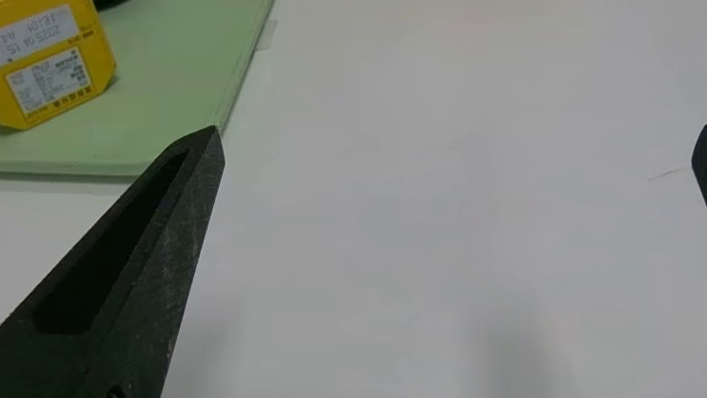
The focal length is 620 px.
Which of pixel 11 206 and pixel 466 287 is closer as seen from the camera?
pixel 466 287

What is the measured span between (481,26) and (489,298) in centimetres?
19.1

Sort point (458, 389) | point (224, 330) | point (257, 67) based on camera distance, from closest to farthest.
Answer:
point (458, 389) → point (224, 330) → point (257, 67)

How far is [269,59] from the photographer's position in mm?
335

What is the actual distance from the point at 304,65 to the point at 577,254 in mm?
174

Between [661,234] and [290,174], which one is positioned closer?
[661,234]

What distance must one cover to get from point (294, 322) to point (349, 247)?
3.8 cm

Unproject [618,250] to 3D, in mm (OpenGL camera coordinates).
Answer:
(104, -20, -234)

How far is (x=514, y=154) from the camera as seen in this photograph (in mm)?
274

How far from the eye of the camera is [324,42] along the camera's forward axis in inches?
13.54

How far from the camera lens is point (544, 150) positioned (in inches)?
10.85

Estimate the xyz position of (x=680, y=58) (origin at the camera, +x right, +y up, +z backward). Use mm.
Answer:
(180, 77, -323)

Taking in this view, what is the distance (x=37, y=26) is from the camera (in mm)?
274

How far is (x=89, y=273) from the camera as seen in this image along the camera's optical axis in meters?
0.087

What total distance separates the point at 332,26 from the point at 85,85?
13.6cm

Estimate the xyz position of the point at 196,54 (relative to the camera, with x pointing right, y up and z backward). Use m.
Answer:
(-0.084, 0.078, -0.336)

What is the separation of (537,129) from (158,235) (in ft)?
0.753

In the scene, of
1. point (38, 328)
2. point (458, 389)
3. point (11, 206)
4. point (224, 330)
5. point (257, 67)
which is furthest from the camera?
point (257, 67)

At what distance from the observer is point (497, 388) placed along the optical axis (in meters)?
0.199

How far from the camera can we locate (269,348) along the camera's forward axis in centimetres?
21.4

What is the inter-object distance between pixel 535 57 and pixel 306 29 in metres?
0.130

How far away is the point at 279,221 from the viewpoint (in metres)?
0.253

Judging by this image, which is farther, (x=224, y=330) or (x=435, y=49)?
(x=435, y=49)
